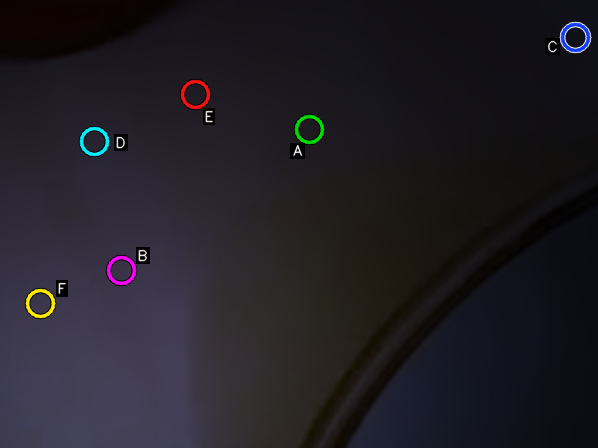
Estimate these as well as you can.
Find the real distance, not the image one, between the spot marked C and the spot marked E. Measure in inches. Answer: About 5.0 in apart.
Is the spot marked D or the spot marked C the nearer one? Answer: The spot marked D is closer to the camera.
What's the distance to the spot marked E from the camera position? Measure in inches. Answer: About 11.2 in.
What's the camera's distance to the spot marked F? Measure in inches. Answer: Estimated at 11.4 in.
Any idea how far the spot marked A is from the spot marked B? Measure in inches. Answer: My estimate is 2.7 in.
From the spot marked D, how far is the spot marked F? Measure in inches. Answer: Looks like 2.0 in.
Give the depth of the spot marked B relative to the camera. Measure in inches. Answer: The depth is 11.4 in.
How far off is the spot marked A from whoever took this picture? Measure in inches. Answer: Around 11.4 in.
